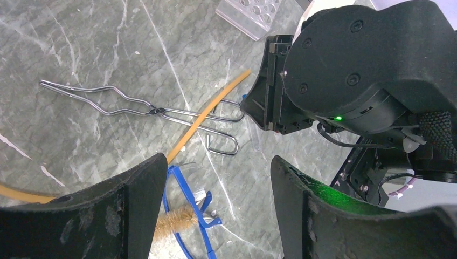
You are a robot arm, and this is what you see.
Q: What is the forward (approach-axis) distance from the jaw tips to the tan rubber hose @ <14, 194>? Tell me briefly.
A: 12 millimeters along the approach axis.
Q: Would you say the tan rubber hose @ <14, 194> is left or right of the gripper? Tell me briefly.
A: Going by the photo, left.
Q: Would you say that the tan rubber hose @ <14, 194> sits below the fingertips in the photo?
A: Yes.
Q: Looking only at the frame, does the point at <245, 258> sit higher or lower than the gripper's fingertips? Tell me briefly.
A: The point at <245, 258> is lower in the frame.
